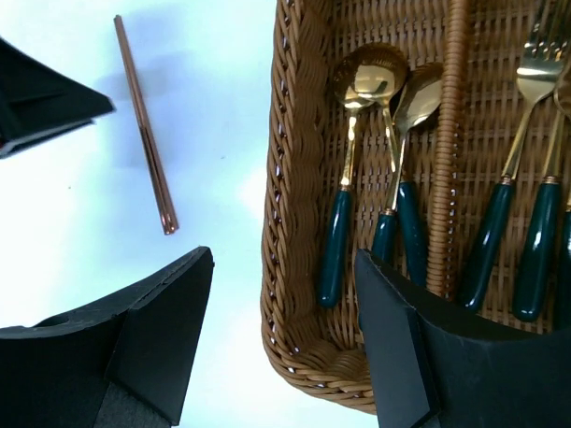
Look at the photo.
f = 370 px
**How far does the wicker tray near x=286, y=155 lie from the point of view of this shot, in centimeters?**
22.6

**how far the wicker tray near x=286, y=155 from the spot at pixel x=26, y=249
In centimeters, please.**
39.1

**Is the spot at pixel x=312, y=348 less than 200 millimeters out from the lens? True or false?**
false

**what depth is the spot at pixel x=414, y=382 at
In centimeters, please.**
7.3

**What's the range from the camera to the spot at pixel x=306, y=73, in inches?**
9.3

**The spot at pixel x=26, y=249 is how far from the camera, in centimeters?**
44.7

